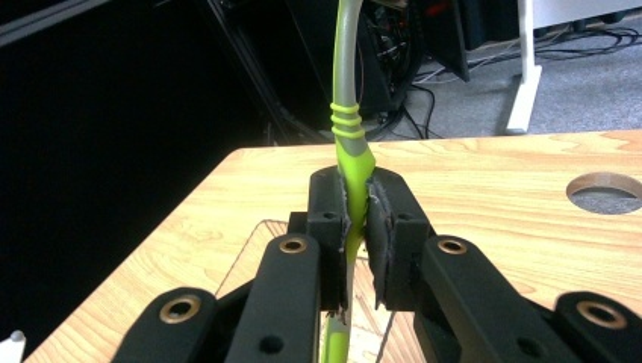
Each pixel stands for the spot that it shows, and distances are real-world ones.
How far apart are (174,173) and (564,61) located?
5.698ft

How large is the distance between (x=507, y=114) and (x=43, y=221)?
165.6 centimetres

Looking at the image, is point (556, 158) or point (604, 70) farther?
point (604, 70)

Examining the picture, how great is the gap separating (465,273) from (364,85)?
164.4 cm

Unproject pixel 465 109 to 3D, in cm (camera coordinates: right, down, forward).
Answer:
(67.9, -33.5, 153.6)

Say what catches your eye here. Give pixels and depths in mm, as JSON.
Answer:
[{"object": "green toothbrush", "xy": [347, 120], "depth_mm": 94}]

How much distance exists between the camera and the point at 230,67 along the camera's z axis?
1.398m

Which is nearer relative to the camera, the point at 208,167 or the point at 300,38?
the point at 208,167

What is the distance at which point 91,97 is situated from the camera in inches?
37.50

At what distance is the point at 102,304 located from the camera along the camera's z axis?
426 mm

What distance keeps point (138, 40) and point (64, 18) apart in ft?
0.647

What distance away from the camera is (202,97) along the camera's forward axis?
1.273 m

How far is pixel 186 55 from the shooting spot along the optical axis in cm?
121.4

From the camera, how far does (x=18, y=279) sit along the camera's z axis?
0.818 meters

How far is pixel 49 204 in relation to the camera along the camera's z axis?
0.868 metres

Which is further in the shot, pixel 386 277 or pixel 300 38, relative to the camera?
pixel 300 38

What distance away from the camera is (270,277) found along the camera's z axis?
0.062 m

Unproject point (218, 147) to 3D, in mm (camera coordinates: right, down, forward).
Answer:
(-413, -137, 1336)
